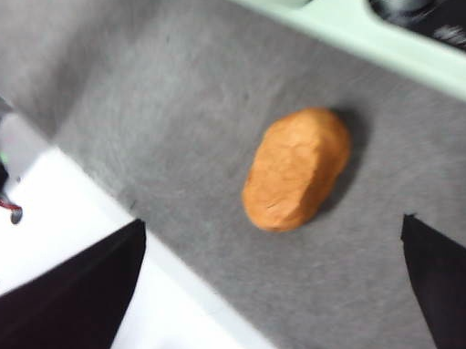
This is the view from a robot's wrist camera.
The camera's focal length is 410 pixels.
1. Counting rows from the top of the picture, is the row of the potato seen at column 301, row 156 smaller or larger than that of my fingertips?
smaller
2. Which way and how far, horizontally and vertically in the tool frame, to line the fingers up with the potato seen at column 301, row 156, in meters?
0.017 right / 0.036 down
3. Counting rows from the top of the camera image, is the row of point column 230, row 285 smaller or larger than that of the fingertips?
larger
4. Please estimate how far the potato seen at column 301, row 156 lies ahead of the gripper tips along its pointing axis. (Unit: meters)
0.133
